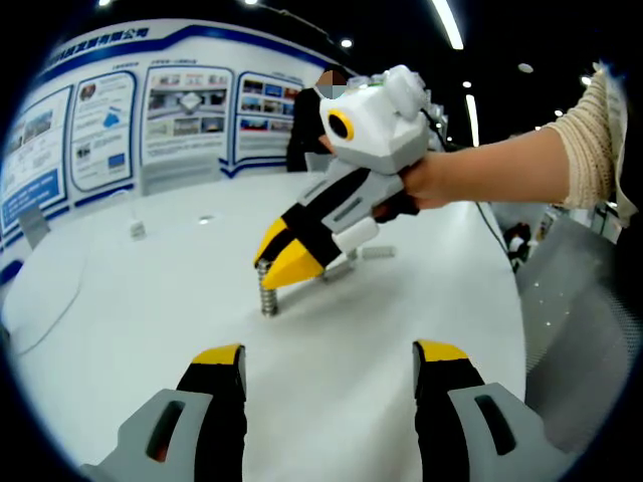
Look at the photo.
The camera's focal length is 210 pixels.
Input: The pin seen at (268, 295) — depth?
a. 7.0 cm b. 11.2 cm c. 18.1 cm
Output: c
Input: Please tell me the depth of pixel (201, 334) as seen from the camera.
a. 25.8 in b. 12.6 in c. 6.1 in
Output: c
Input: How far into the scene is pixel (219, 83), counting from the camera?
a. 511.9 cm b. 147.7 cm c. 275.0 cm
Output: b
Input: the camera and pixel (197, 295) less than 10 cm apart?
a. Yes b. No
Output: b
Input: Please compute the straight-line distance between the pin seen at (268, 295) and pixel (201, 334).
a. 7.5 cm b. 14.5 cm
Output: a
